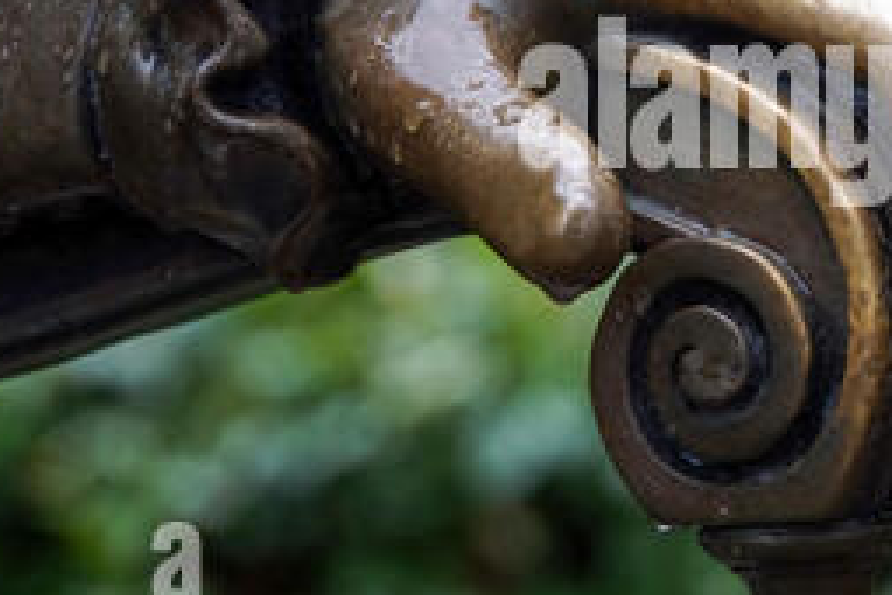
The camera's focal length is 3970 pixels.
Measured in 3D, the distance from the spiral scroll carving @ <774, 337> to the metal support rod @ <809, 575> is 4.9 cm.
